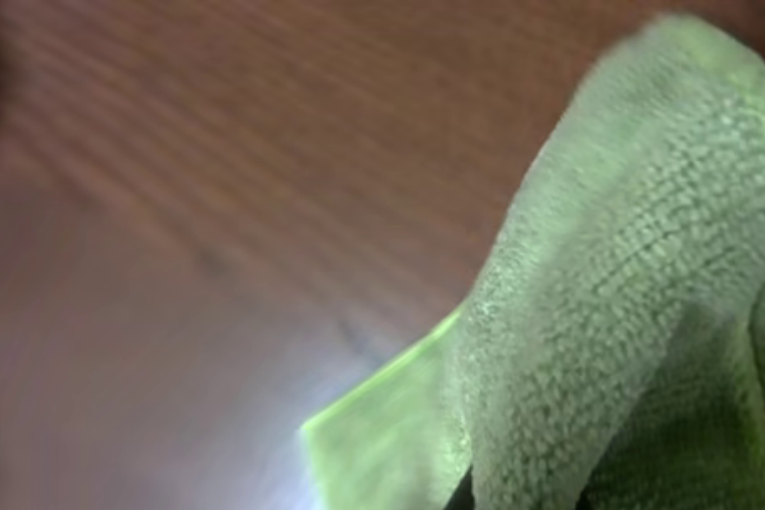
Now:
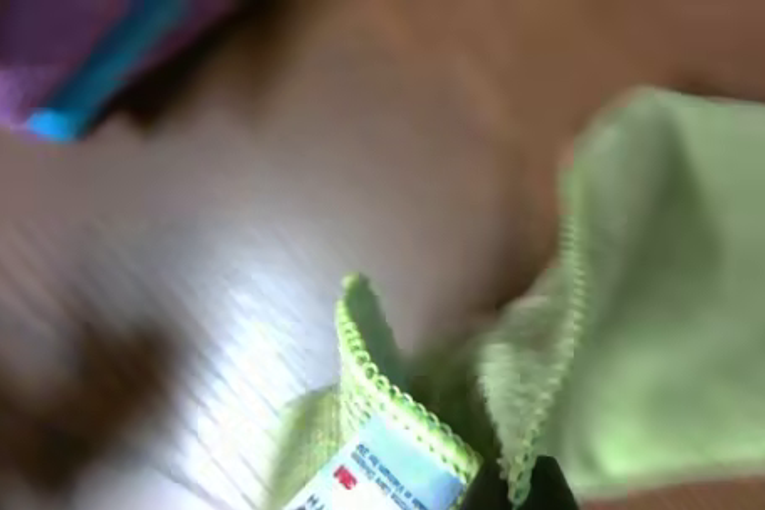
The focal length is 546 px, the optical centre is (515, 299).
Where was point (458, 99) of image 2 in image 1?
[69, 202]
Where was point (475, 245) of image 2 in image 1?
[115, 304]
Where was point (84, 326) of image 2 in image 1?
out of view
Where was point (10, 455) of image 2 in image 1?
out of view
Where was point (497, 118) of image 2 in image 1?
[97, 203]
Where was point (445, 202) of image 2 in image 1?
[85, 280]
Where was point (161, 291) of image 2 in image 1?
out of view
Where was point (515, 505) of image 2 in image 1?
on the gripper
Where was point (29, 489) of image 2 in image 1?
out of view
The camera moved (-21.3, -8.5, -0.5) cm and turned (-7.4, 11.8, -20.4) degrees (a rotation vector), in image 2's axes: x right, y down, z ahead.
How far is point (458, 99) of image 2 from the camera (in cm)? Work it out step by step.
In image 1: (69, 202)
Lens distortion: small
Without the rotation = (69, 202) rotated by (7.4, -11.8, 20.4) degrees = (-94, -123)
Shift in x = -94 - 458 = -552 px
Pixels from centre = -94 - 515 = -609 px
Depth = (focal length * move right - pixels from centre * move ahead) / shift = (546 * (-21.3) - (-609) * (-0.5)) / (-552) = (-11629.8 - 304.5) / (-552) = -11934.3 / (-552) = 21.6 cm
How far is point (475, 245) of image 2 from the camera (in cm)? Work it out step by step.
In image 1: (115, 304)
Lens distortion: small
Without the rotation = (115, 304) rotated by (7.4, -11.8, 20.4) degrees = (-60, 32)
Shift in x = -60 - 475 = -535 px
Pixels from centre = -60 - 515 = -575 px
Depth = (focal length * move right - pixels from centre * move ahead) / shift = (546 * (-21.3) - (-575) * (-0.5)) / (-535) = (-11629.8 - 287.5) / (-535) = -11917.3 / (-535) = 22.3 cm
